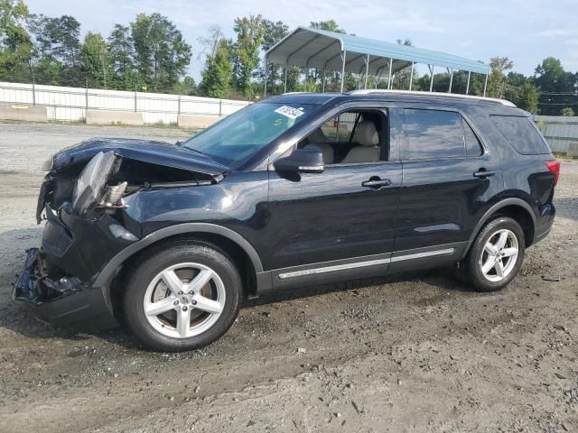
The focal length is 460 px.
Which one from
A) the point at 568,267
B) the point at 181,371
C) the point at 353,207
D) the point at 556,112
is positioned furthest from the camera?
the point at 556,112

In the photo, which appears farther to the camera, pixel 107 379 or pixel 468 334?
pixel 468 334

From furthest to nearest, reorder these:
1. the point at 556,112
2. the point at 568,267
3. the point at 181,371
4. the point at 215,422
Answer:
the point at 556,112 > the point at 568,267 > the point at 181,371 > the point at 215,422

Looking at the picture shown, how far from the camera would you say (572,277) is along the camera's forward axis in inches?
210

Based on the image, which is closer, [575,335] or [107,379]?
[107,379]

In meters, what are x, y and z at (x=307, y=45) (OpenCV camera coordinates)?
(0.81, -7.46, 20.23)

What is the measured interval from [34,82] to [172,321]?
117 feet

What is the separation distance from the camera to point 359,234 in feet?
12.6

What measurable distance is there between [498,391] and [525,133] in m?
2.89

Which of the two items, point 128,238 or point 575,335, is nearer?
point 128,238

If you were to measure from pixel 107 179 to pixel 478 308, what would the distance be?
3431 mm

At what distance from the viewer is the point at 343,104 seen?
3.83 m

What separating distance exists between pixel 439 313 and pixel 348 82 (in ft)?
104

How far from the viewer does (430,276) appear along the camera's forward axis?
5.13 meters

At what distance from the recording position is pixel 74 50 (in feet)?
211

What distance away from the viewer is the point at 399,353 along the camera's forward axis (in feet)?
11.4

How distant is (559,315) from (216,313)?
319 cm

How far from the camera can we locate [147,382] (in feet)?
9.72

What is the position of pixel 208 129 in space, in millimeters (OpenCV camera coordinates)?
(-803, -866, 4617)

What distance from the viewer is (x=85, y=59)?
55.0 m

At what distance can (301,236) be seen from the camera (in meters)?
3.57

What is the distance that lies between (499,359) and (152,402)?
2.48 metres

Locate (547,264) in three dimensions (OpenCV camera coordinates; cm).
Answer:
(319, 60, 573)
